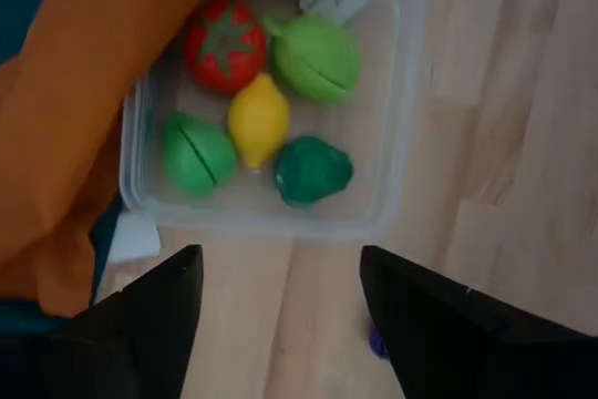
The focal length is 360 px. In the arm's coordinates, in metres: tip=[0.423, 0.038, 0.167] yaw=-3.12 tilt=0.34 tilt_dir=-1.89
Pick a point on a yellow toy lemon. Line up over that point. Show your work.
Yellow toy lemon: at (259, 112)
Spot straight below the gripper: (246, 228)
Error right in the picture ≈ 0.011 m
Error up in the picture ≈ 0.074 m
Picture right, in the arm's axes = (cos(yaw), sin(yaw)) = (cos(-3.12), sin(-3.12)) = (-1.000, -0.022)
Picture up, in the arm's axes = (-sin(yaw), cos(yaw)) = (0.022, -1.000)
Move = error right × picture right + error up × picture up = 0.011 × (-1.000, -0.022) + 0.074 × (0.022, -1.000) = (-0.009, -0.074) m
New position = tip + move = (0.423, 0.038) + (-0.009, -0.074) = (0.414, -0.036) m
Length of the move = √((-0.009)² + (-0.074)²) = 0.075 m
Lined up already (within 0.02 m)? 0.075 ≥ 0.02, so no
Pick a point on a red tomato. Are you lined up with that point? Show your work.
Red tomato: at (224, 44)
Spot straight below the gripper: (246, 228)
Error right in the picture ≈ -0.013 m
Error up in the picture ≈ 0.112 m
Picture right, in the arm's axes = (cos(yaw), sin(yaw)) = (cos(-3.12), sin(-3.12)) = (-1.000, -0.022)
Picture up, in the arm's axes = (-sin(yaw), cos(yaw)) = (0.022, -1.000)
Move = error right × picture right + error up × picture up = -0.013 × (-1.000, -0.022) + 0.112 × (0.022, -1.000) = (0.015, -0.112) m
New position = tip + move = (0.423, 0.038) + (0.015, -0.112) = (0.438, -0.074) m
Length of the move = √(0.015² + (-0.112)²) = 0.113 m
Lined up (within 0.02 m)? 0.113 ≥ 0.02, so no
